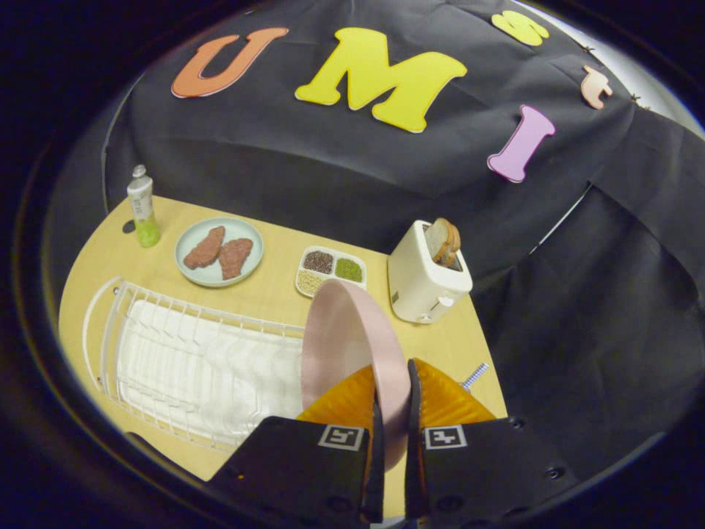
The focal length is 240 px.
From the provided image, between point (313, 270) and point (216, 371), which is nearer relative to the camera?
point (216, 371)

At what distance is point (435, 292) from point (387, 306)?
139 millimetres

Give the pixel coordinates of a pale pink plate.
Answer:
[349, 344]

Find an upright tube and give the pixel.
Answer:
[142,206]

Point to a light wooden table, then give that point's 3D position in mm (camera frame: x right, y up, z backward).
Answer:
(266,286), at (-186, -51, -486)

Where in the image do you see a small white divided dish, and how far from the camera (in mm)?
(331, 271), 570 mm

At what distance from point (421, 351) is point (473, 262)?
1.766 feet

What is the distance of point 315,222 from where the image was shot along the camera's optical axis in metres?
0.72

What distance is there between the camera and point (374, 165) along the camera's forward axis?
57.9 cm

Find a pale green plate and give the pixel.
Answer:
(219, 252)

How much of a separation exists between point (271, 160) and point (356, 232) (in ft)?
1.21

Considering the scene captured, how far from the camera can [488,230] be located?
0.72 m

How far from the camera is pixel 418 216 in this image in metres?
0.69

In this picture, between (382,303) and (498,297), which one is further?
(498,297)

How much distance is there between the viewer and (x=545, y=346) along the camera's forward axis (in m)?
0.59

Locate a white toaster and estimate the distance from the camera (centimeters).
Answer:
(428, 279), 44.1 centimeters

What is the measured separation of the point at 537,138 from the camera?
1.463ft

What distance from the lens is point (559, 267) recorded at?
62.9 centimetres

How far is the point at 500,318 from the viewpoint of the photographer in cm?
84.5

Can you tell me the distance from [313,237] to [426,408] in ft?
2.06

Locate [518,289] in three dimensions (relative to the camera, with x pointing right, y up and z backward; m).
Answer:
(0.674, -0.119, -0.797)

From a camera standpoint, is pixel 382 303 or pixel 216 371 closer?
pixel 216 371

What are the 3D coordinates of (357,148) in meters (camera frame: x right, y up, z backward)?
(-0.002, 0.340, -0.542)
